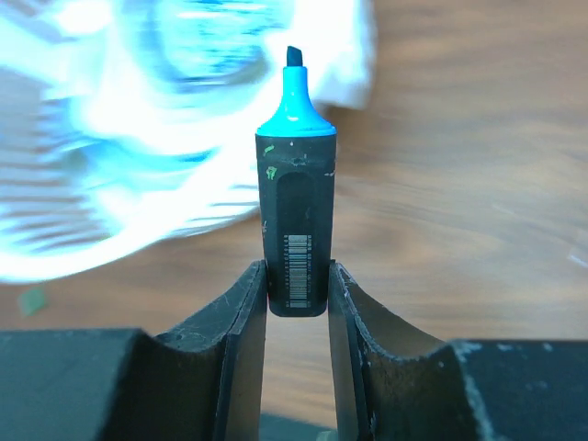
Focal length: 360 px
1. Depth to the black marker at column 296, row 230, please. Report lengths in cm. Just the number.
13.1
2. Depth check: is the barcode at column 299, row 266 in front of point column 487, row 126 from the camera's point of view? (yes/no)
Yes.
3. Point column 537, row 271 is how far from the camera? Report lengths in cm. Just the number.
27.3
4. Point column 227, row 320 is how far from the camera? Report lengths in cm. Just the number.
8.6
